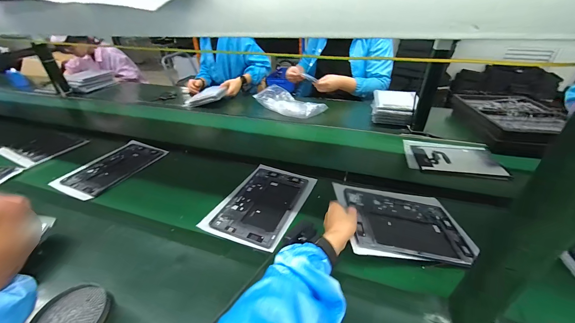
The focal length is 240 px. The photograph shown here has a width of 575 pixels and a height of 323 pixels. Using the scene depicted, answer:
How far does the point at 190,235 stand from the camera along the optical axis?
0.542 meters

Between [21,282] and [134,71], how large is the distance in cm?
209.3

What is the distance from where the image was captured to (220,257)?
50.6cm

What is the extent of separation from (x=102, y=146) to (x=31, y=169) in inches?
13.17

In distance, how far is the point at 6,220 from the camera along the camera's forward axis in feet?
1.034

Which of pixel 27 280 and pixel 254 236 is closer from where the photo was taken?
pixel 27 280

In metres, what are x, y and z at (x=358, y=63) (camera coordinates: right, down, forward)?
(0.404, -0.559, 1.378)

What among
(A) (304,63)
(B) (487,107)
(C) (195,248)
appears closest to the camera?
(C) (195,248)

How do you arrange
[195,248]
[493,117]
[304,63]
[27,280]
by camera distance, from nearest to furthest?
[27,280]
[195,248]
[493,117]
[304,63]

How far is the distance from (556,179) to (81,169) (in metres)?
1.128

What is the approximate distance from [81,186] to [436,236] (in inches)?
39.21

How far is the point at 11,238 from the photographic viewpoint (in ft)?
1.027

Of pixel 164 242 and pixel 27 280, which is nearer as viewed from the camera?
pixel 27 280

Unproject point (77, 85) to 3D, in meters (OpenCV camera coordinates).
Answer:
(-1.300, -0.472, 1.504)

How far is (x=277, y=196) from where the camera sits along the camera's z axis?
66.9cm

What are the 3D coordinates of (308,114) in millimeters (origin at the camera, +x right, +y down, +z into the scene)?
(96, -219, 1115)

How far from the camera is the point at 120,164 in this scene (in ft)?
2.799

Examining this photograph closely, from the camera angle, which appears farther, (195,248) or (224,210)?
(224,210)

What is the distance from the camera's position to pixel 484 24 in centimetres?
21.7

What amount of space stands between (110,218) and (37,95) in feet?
5.055

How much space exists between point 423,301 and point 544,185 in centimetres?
28.8

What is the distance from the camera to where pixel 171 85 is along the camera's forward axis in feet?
7.392

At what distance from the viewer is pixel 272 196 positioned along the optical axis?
2.204 ft
